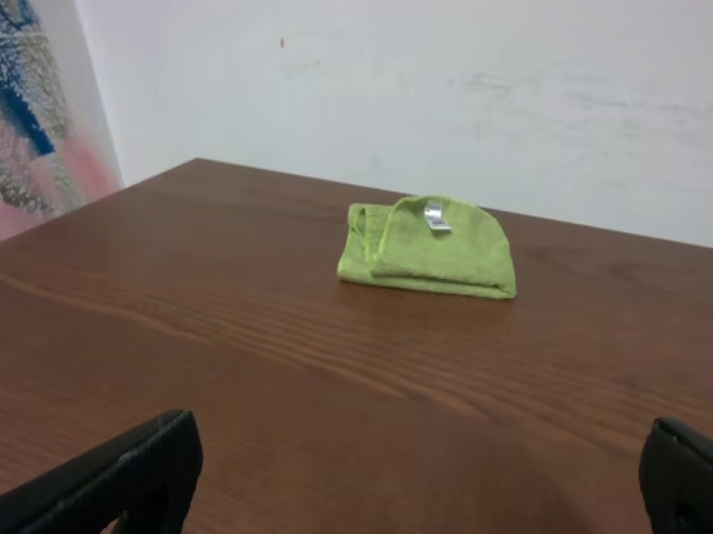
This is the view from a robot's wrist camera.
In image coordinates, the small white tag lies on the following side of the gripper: right.
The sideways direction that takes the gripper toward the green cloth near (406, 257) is left.
